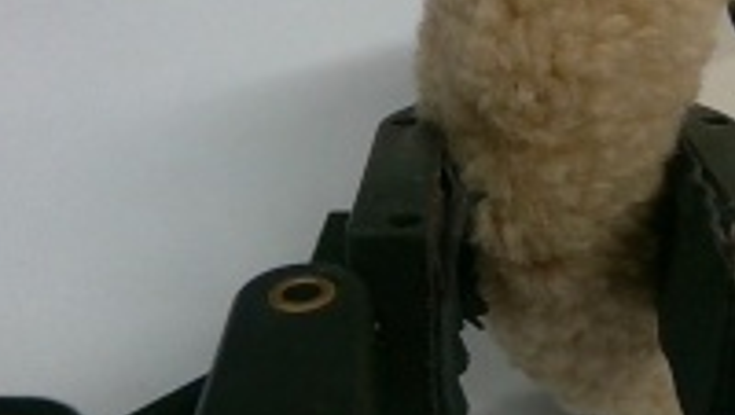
Between the point at column 123, row 358 and the point at column 240, row 9, which is nearer the lens?
The point at column 123, row 358
Work out how much farther the point at column 483, row 376 lies from the camera than the point at column 659, row 145 does. Report lengths in centimeters.
~6.3cm
which one is more distant the point at column 663, row 310 or the point at column 417, row 12
The point at column 417, row 12
I need to know: is the point at column 64, row 321 over 23cm from the camera? (yes/no)
No
How much is the distance from the point at column 417, row 12 to the point at column 663, row 310 in centimeters?
~12.8cm
